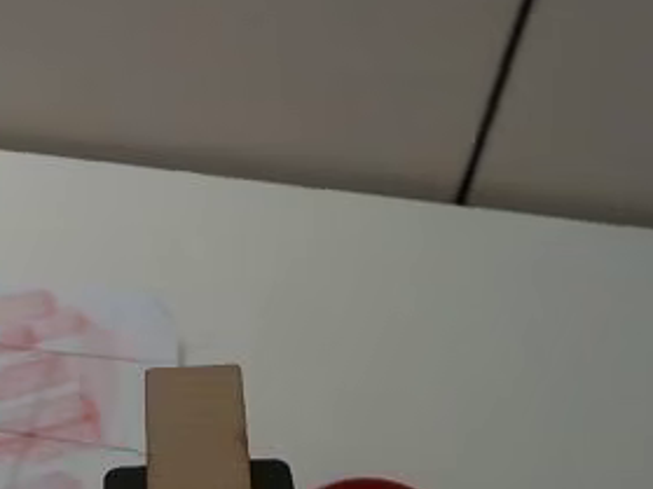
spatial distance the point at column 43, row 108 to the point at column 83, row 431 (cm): 15.3
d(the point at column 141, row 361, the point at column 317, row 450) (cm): 6.8
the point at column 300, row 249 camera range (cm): 36.4
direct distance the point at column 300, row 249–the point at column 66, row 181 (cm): 10.1
